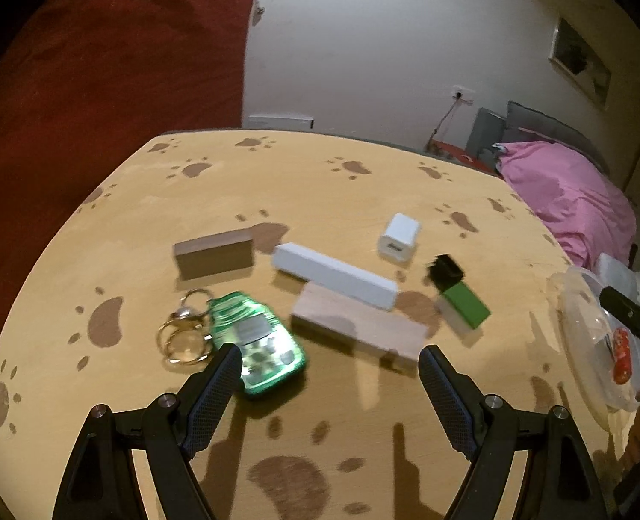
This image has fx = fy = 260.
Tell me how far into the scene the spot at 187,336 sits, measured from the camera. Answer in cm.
15.2 centimetres
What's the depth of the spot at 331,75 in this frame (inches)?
50.8 inches
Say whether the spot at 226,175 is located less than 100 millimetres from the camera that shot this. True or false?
False
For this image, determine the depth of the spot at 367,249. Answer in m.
0.236 metres
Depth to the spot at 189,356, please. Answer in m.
0.143 metres
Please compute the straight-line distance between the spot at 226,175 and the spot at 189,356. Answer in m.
0.230 metres
